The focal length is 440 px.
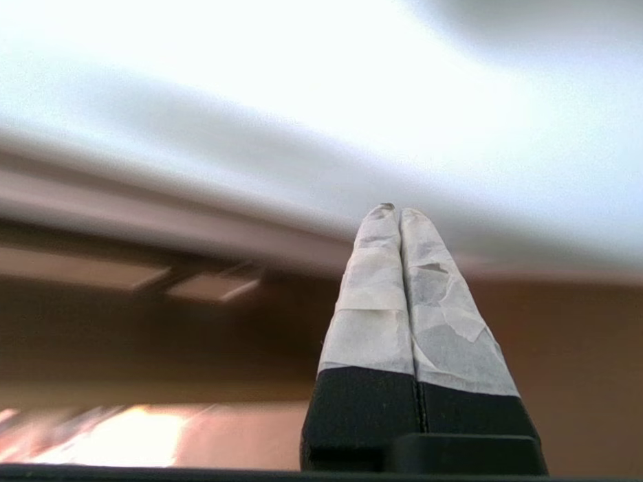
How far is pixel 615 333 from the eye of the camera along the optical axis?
66.4cm

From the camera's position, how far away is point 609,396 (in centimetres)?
65.1

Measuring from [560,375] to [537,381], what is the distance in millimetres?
43

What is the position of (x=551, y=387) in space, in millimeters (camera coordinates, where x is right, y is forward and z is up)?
(393, 724, -250)

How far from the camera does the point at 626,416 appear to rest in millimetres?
627

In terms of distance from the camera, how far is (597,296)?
2.282 ft

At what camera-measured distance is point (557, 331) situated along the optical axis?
0.737 metres

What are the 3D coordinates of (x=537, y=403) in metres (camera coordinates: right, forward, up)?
(0.374, 0.736, -0.282)

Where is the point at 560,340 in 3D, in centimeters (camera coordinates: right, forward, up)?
(41.1, 73.0, -17.1)

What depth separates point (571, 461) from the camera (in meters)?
0.674

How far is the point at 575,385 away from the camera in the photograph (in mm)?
694

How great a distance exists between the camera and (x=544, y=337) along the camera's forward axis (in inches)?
29.64

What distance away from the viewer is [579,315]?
713mm
